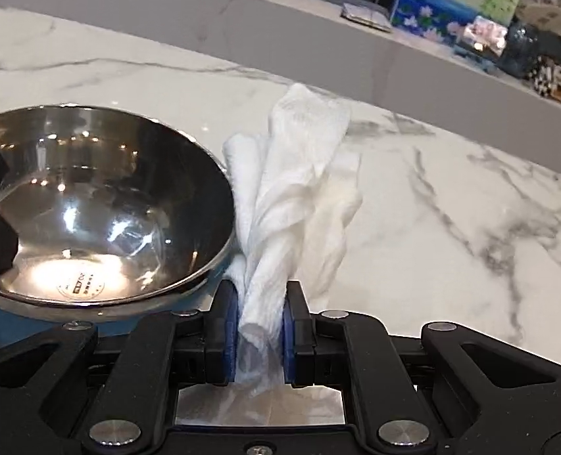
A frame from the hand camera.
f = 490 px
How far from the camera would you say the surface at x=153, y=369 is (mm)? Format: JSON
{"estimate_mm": 74}
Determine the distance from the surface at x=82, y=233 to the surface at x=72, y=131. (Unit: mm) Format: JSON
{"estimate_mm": 48}
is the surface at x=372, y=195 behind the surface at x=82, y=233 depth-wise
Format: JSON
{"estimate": true}
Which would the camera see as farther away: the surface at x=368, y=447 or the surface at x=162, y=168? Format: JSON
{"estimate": "surface at x=162, y=168"}
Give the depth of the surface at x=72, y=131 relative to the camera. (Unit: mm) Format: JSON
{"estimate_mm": 208}
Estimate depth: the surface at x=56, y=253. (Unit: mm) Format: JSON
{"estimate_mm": 196}
